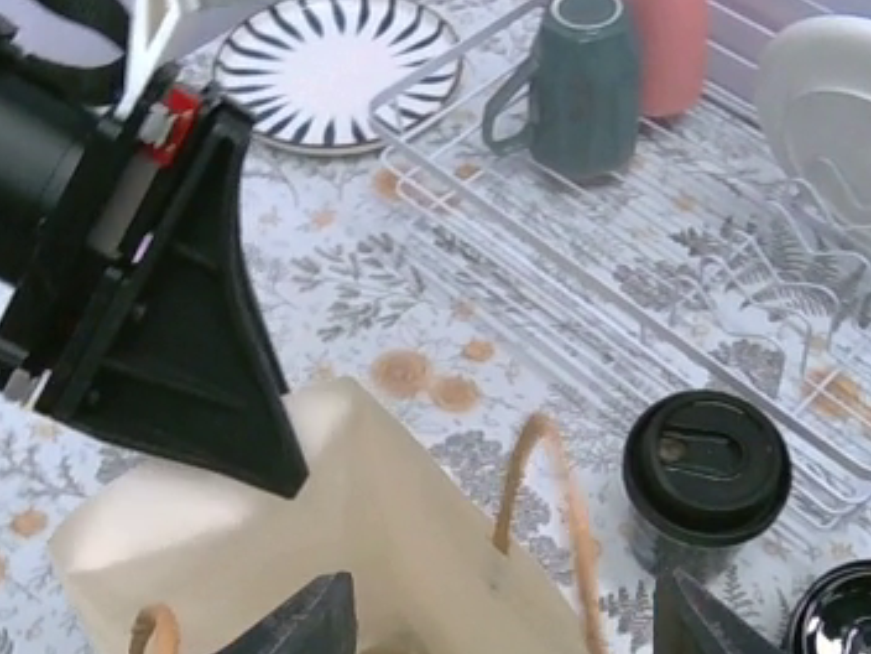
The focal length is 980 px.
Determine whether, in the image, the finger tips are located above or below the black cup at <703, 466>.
below
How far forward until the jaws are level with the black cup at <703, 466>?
9.5 inches
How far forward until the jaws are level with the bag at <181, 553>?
4.3 inches
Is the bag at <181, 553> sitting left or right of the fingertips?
left
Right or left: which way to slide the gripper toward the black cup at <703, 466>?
right
